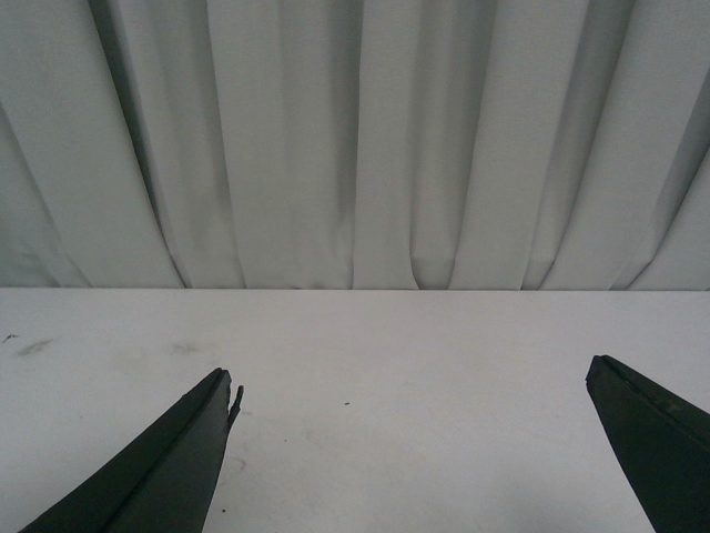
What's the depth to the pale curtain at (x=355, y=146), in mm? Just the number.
494
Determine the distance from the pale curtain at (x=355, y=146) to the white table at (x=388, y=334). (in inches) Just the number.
9
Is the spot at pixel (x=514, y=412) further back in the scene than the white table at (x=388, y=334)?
No.
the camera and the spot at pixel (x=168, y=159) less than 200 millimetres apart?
No.
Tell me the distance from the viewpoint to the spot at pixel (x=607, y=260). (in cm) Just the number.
57
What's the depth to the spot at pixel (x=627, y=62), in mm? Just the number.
426
